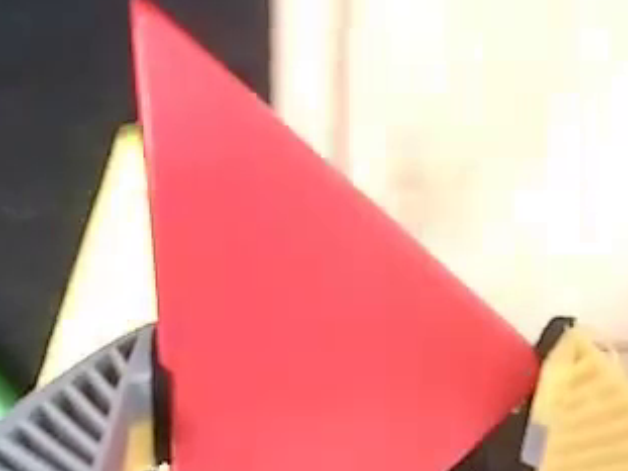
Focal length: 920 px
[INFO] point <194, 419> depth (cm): 11.7
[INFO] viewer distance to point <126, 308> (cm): 18.2
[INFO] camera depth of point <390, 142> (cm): 17.3
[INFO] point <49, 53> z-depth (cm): 16.2
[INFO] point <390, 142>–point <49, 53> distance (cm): 6.5
